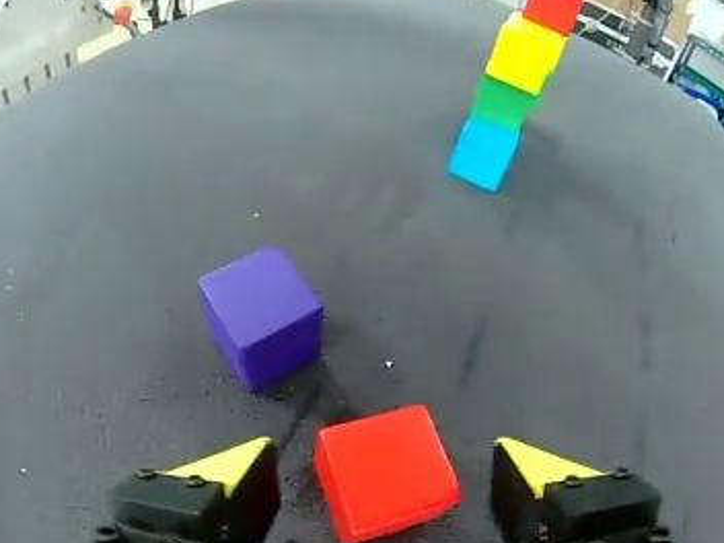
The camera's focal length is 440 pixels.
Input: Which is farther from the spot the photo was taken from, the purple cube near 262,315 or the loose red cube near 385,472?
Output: purple cube
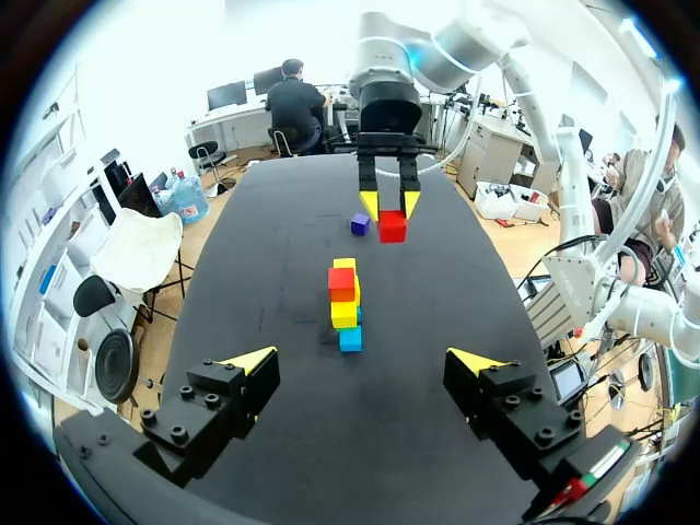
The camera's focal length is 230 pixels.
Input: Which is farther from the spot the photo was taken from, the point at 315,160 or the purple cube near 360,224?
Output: point at 315,160
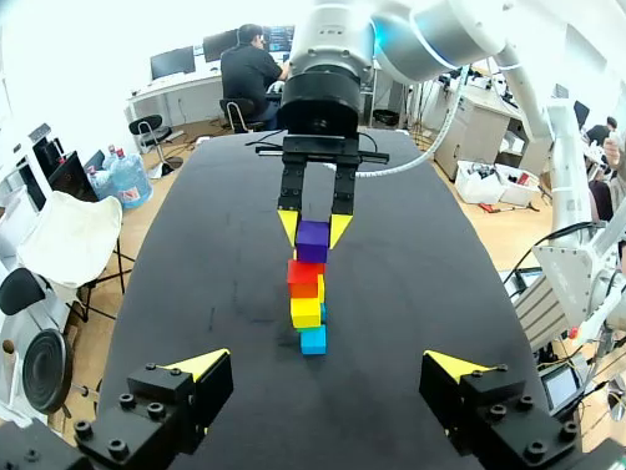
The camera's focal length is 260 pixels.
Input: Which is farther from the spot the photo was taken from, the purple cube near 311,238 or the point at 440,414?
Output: purple cube near 311,238
